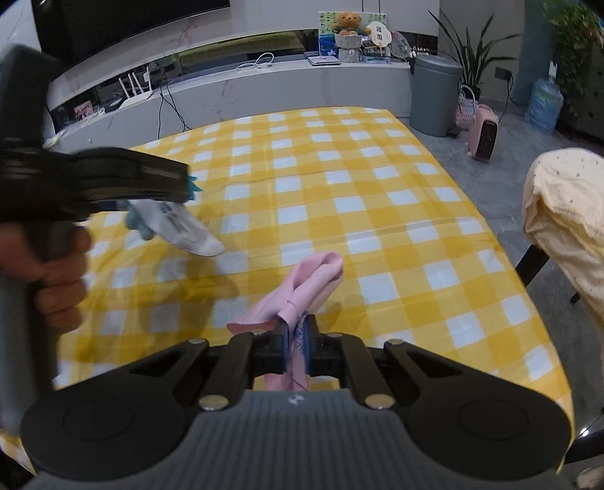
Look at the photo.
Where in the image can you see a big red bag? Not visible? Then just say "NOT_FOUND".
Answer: NOT_FOUND
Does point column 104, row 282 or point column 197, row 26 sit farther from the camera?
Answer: point column 197, row 26
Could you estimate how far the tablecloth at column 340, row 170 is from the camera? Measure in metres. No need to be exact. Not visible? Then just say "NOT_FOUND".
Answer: 0.31
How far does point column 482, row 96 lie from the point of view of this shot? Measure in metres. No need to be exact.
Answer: 1.42
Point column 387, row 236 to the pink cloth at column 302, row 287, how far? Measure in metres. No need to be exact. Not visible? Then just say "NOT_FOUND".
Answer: 0.13
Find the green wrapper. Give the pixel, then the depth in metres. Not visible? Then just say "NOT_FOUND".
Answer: NOT_FOUND
